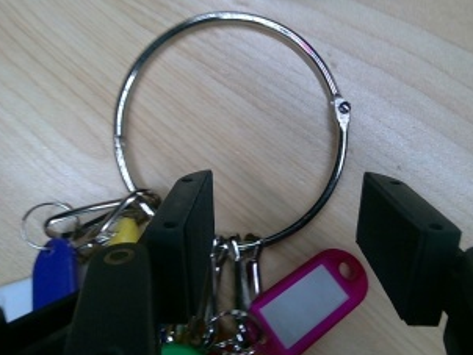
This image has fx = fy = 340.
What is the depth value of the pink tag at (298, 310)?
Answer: 11.0 cm
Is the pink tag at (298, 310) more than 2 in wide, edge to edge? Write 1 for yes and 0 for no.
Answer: 0
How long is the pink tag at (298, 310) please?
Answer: 4.6 cm
